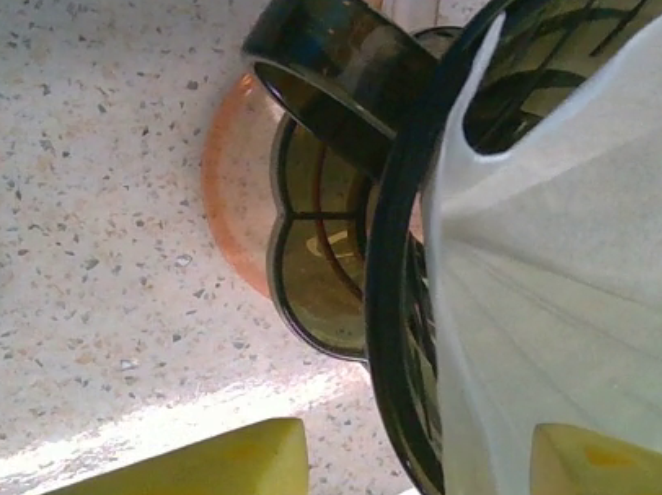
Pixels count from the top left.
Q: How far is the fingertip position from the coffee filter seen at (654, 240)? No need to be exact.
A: My estimate: 7 cm.
